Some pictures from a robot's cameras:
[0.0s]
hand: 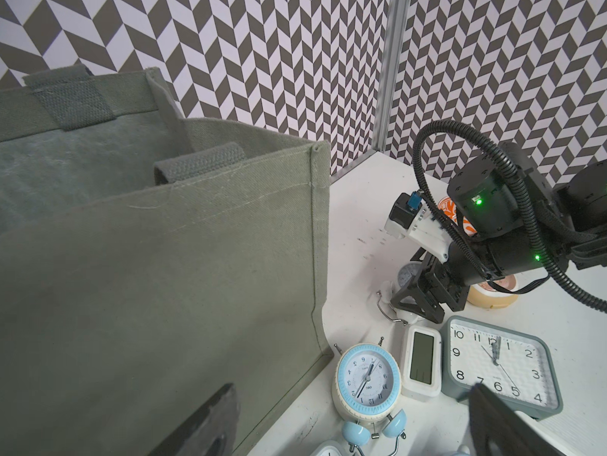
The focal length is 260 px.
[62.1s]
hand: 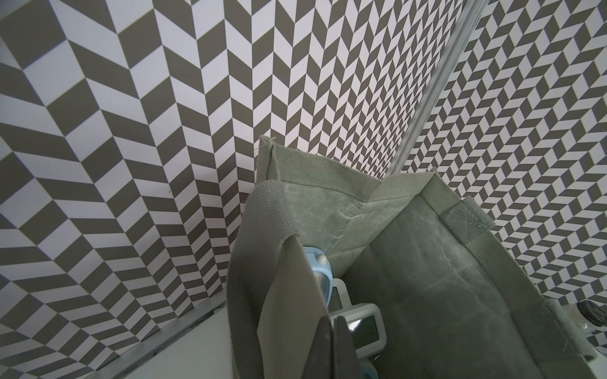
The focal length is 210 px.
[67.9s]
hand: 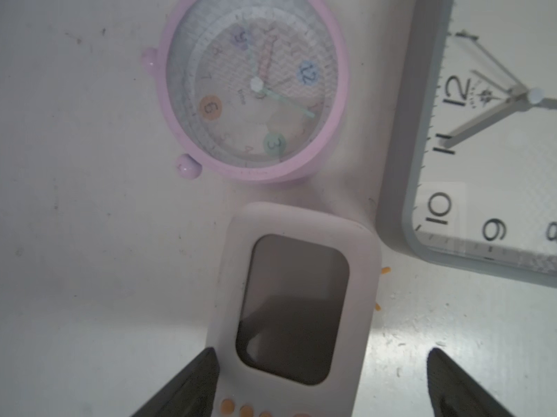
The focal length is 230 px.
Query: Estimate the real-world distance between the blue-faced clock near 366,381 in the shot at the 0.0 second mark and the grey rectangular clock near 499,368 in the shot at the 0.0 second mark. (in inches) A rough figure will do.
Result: 7 inches
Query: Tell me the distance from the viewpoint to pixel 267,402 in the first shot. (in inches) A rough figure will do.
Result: 12 inches
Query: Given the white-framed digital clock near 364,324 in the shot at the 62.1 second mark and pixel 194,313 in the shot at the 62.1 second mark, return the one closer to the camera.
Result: the white-framed digital clock near 364,324 in the shot at the 62.1 second mark
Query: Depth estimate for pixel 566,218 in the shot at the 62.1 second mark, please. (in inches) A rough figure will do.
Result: 19 inches
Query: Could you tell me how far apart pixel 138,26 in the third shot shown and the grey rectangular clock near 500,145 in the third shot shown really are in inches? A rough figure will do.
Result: 8 inches
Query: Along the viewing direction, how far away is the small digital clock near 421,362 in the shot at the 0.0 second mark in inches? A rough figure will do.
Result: 13 inches
